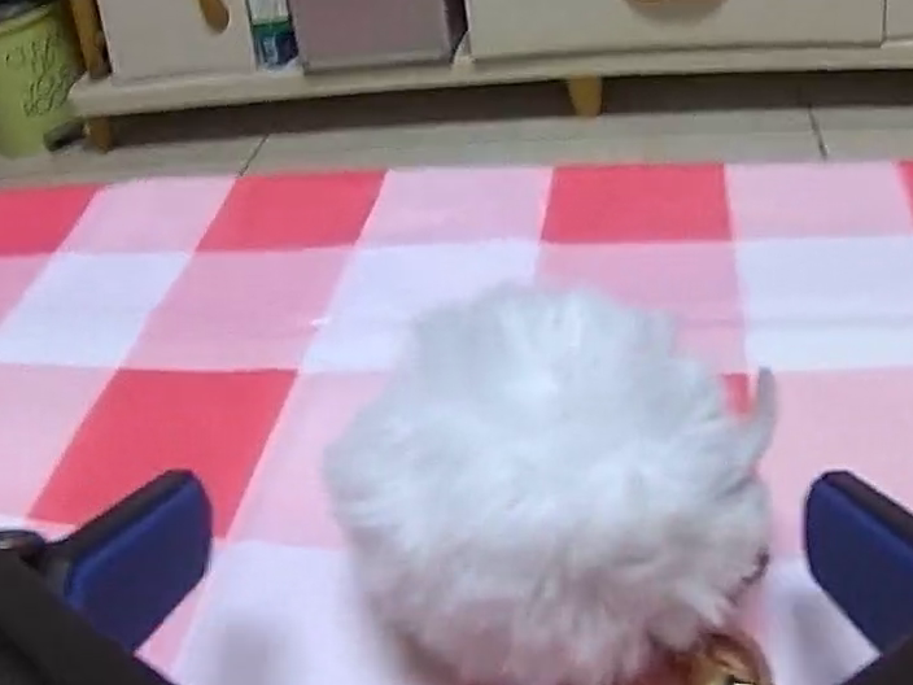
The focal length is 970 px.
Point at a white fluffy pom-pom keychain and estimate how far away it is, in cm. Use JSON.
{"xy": [549, 496], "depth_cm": 12.1}
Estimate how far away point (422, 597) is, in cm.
12.6
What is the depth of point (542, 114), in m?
1.209
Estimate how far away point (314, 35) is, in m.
1.153
